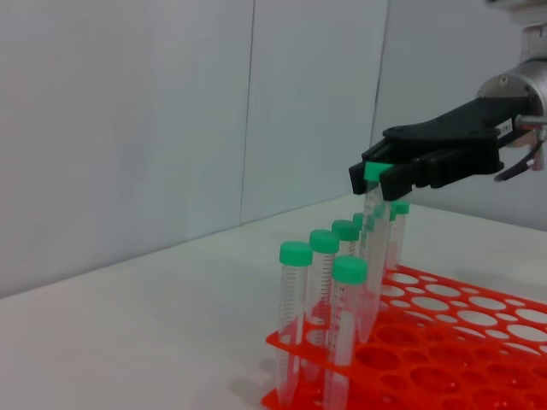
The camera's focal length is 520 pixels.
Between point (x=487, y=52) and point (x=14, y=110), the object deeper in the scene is point (x=487, y=52).
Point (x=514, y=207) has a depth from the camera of 0.88 m.
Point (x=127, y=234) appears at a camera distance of 0.60 m.
